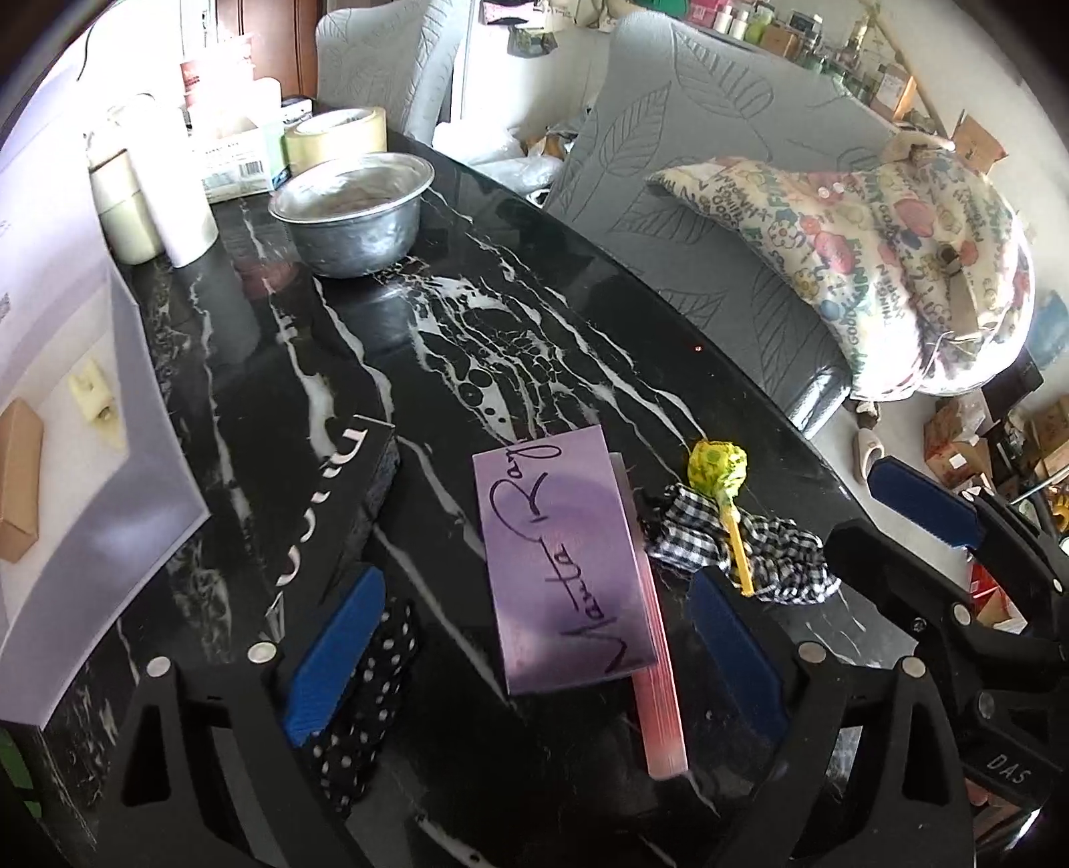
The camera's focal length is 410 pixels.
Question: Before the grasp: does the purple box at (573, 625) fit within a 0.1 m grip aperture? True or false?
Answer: true

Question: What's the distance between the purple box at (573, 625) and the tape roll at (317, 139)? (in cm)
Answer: approximately 41.0 cm

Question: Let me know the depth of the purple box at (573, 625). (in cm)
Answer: approximately 12.4 cm

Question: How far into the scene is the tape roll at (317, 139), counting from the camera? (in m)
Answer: approximately 0.247 m

